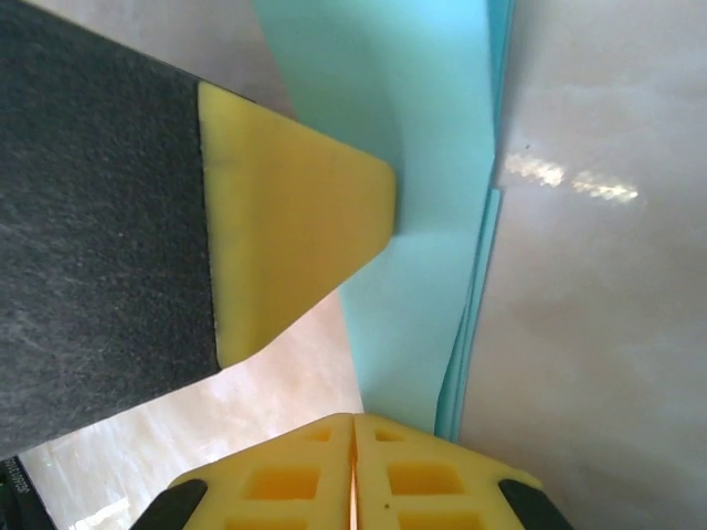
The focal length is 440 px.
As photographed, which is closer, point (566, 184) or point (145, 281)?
point (145, 281)

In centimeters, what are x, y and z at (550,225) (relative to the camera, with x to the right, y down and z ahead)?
(2.9, -0.6, 6.4)

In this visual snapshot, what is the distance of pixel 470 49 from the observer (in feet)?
0.22

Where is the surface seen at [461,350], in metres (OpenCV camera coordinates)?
(0.019, 0.014, 0.075)

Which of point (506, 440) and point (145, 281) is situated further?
point (506, 440)

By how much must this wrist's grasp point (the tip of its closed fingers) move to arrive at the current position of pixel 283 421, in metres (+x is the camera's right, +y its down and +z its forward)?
(-0.019, 0.004, 0.018)

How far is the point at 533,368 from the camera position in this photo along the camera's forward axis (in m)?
0.07

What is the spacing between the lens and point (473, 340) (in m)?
0.07

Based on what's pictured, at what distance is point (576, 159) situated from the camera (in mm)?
60

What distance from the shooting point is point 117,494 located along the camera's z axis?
0.640 feet

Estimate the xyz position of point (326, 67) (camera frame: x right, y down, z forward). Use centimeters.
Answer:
(-0.5, -4.0, 8.6)

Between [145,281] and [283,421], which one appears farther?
[283,421]

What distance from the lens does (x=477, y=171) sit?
0.07 m

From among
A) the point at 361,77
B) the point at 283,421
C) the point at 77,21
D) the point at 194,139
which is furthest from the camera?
the point at 77,21

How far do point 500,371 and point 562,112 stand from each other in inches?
1.60

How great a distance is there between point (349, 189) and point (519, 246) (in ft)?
0.09

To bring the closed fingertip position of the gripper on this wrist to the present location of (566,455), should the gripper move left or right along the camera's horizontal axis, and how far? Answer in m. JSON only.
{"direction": "right", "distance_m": 0.032}

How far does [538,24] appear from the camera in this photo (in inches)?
2.40

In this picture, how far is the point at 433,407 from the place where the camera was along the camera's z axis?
0.265 ft

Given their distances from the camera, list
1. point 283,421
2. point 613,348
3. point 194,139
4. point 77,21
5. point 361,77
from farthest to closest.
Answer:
point 77,21, point 283,421, point 361,77, point 613,348, point 194,139

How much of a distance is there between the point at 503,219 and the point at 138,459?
176mm

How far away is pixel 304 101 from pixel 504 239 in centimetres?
5.1

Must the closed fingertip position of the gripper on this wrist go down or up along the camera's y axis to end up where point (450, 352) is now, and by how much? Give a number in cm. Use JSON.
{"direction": "up", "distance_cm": 2.1}

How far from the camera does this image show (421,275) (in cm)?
7.8

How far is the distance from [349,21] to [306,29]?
0.01 metres

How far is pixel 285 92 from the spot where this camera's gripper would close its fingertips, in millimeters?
76
